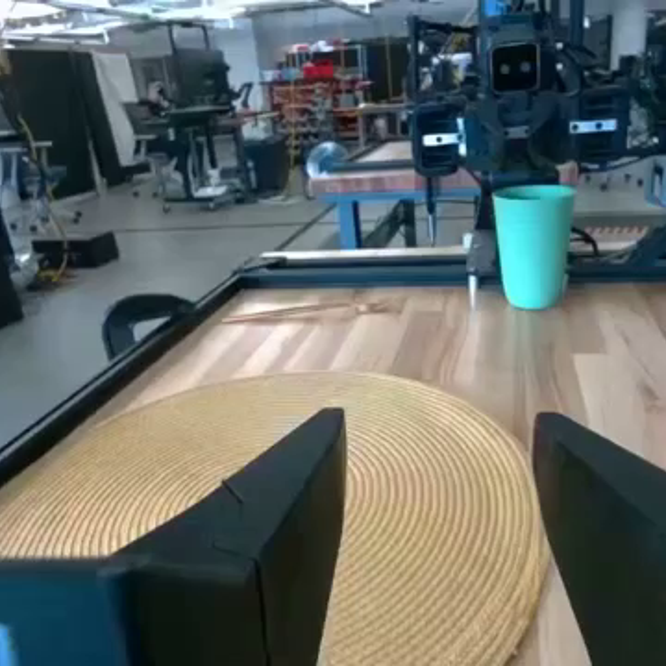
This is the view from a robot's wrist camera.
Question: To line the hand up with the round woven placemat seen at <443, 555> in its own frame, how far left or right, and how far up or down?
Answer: Right 1.5 centimetres, down 16.6 centimetres.

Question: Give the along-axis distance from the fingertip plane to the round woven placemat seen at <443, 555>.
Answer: 16.8 centimetres.

